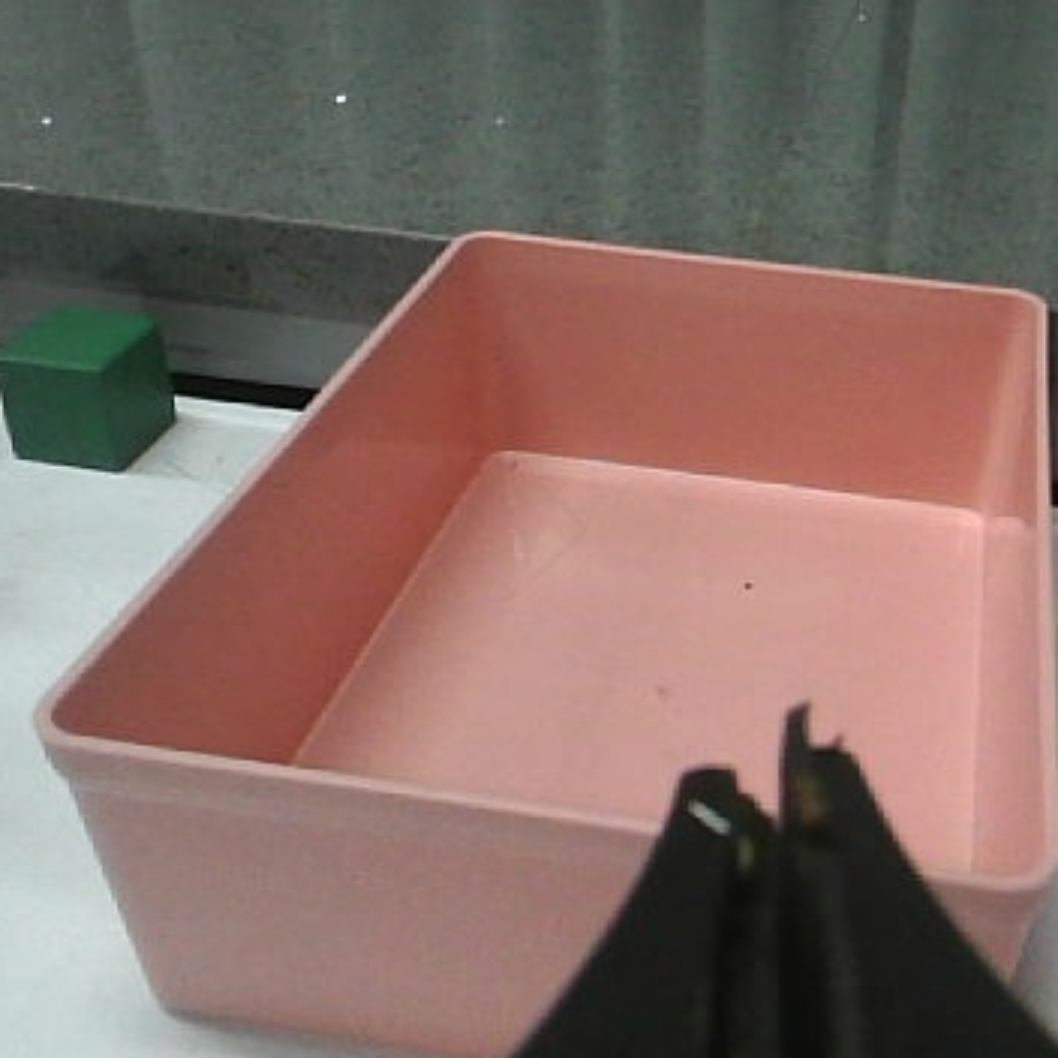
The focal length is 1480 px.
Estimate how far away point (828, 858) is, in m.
0.096
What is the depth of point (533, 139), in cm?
73.5
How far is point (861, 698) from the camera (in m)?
0.518
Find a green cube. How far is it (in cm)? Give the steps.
Position in the image: (82, 383)
Endpoints: (82, 308), (82, 464)
Span in pixels = 464 − 308 = 156 px
Real span ≈ 6.8 cm
Distance from the camera = focal length × real span ÷ span in pixels = 1480 × 6.8 ÷ 156 = 64.5 cm
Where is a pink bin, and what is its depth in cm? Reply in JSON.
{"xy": [617, 503], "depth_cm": 61.6}
